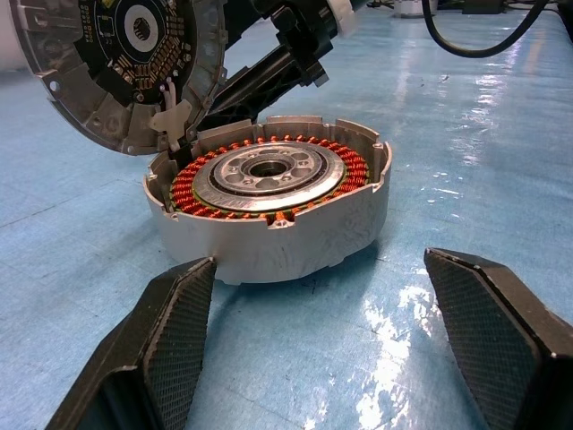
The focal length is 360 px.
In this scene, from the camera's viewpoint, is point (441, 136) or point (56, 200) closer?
point (56, 200)

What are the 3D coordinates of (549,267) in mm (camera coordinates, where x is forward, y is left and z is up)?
(118, -89, -17)

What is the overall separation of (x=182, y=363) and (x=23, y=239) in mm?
113

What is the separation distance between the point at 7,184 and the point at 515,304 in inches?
9.26

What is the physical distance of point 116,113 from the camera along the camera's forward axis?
114 millimetres

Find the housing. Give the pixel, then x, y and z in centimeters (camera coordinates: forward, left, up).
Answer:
(277, 210), at (11.1, 0.3, 0.3)

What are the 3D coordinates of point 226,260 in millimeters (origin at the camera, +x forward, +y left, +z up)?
(101, 18, -12)

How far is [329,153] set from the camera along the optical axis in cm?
14.1

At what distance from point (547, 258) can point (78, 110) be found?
16.0 cm

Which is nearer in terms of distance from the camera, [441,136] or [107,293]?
[107,293]

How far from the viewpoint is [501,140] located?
0.665 feet

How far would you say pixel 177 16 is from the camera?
127mm

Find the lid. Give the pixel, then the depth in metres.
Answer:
(122,62), 0.113 metres

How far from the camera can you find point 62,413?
55 millimetres

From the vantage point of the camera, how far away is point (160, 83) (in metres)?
0.13

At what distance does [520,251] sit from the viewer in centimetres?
12.5

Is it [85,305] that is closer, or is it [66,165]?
[85,305]

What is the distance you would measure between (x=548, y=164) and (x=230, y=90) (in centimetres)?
16.5

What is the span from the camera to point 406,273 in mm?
120
